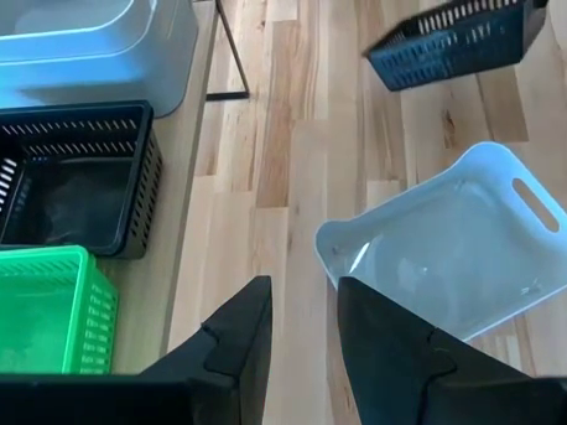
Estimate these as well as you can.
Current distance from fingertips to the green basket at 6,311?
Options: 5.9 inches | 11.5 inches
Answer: 11.5 inches
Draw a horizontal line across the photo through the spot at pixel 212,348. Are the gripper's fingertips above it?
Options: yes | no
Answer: yes
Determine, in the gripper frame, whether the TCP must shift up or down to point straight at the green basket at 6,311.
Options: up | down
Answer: down
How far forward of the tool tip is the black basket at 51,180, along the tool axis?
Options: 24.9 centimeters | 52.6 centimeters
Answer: 24.9 centimeters
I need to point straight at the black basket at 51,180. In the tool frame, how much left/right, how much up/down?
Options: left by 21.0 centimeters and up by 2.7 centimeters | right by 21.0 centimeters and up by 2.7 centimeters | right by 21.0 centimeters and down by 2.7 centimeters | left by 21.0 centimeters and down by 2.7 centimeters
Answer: left by 21.0 centimeters and down by 2.7 centimeters
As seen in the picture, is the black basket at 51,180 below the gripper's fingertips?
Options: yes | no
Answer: no
